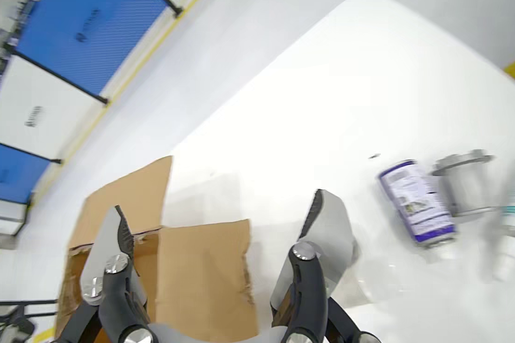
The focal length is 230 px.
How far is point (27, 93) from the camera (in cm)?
255.5
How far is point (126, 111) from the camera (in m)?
2.529
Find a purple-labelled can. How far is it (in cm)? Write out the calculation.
Position in the image: (417, 203)
Endpoints: (395, 165), (442, 244)
Apparent size = sqrt((442 - 395)^2 + (244 - 165)^2) = 92 px
Real size ≈ 9.5 cm
Depth = focal length * real size / apparent size = 230 * 9.5 / 92 = 23.8 cm
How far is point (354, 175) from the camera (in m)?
0.317
